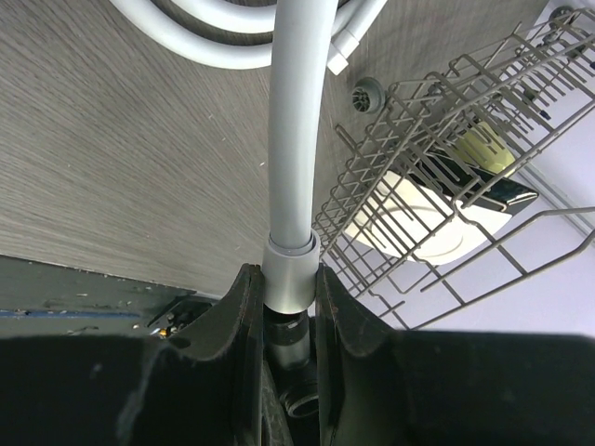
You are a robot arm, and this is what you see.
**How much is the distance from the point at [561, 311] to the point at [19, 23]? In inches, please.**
roughly 39.1 in

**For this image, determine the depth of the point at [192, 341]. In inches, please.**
roughly 2.8 in

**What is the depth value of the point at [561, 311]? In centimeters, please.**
roughly 79.8 cm

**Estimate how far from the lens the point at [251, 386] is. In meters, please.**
roughly 0.099 m

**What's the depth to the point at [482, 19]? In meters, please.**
roughly 0.449 m

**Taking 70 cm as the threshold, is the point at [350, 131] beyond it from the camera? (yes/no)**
no

